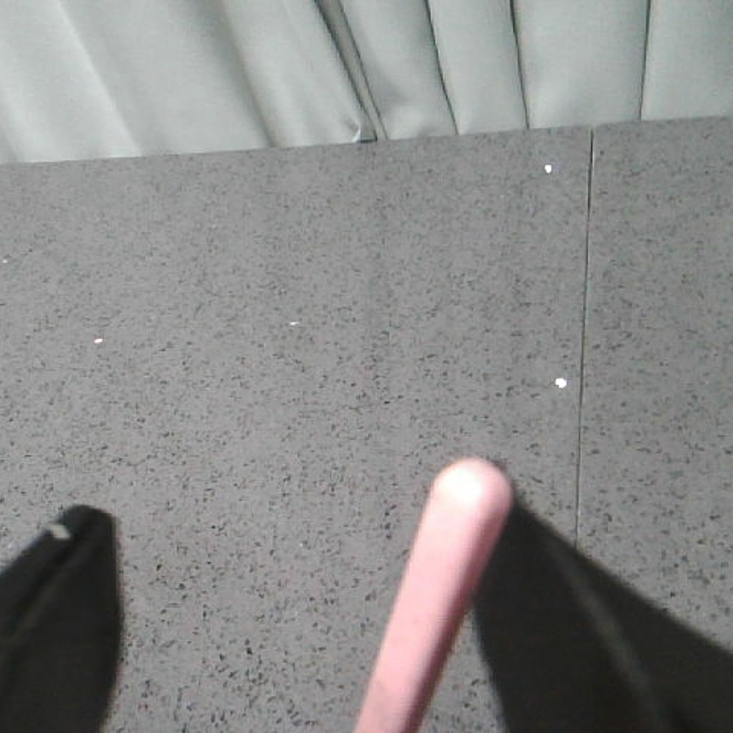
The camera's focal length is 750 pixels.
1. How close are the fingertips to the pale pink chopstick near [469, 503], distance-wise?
It's 4 centimeters.
